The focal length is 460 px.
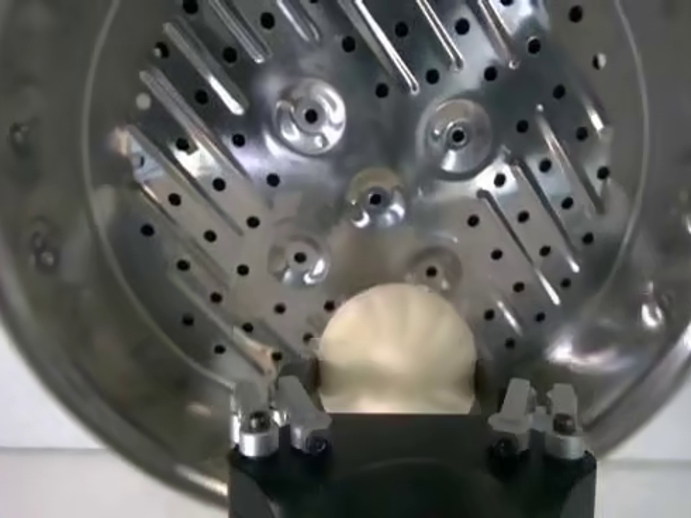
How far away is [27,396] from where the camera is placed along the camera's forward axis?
0.446 meters

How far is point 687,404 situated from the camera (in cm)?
45.3

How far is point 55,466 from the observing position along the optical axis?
0.470 m

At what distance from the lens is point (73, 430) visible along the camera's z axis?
0.462 m

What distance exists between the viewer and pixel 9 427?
1.510 feet

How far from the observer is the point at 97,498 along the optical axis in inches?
17.76

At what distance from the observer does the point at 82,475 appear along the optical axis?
46.5 cm

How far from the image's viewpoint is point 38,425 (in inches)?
18.09
